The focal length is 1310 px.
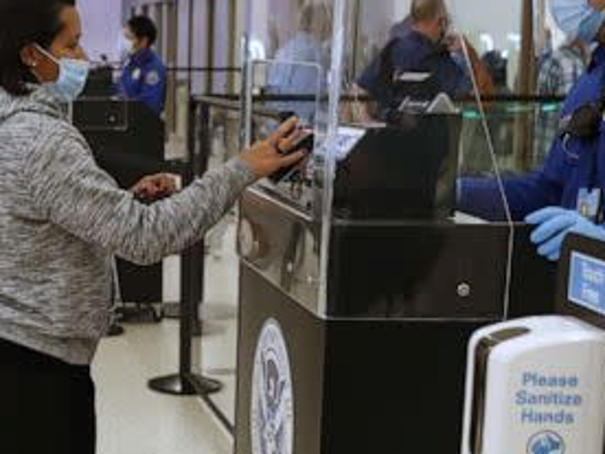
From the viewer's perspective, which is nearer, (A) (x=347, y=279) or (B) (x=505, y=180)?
(A) (x=347, y=279)

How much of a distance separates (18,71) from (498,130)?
2.10 meters

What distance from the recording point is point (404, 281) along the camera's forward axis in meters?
2.10

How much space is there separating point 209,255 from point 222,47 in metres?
9.74

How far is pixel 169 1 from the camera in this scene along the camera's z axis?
21127mm

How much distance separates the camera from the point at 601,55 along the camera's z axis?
2316mm

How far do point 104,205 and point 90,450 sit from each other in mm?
518

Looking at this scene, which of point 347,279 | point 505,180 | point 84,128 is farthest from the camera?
point 84,128

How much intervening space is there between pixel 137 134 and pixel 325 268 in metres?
4.53

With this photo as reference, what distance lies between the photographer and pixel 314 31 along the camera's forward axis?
2448mm

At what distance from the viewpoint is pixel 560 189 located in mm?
2420

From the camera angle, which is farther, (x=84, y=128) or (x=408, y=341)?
(x=84, y=128)

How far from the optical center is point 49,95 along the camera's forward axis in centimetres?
229

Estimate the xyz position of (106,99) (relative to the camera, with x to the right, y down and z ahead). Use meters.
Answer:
(-0.96, -0.62, 6.37)

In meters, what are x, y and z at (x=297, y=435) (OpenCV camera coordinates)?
(-0.01, 0.36, 2.24)

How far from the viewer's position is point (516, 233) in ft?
6.99

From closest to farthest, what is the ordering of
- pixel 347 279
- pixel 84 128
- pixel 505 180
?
1. pixel 347 279
2. pixel 505 180
3. pixel 84 128

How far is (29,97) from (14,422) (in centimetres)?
57

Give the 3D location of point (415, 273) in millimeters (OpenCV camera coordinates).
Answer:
(178, 73, 2101)

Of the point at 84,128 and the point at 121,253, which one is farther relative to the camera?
the point at 84,128

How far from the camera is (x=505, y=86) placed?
692 cm

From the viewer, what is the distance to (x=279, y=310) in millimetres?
2364

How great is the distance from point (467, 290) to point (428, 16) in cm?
73
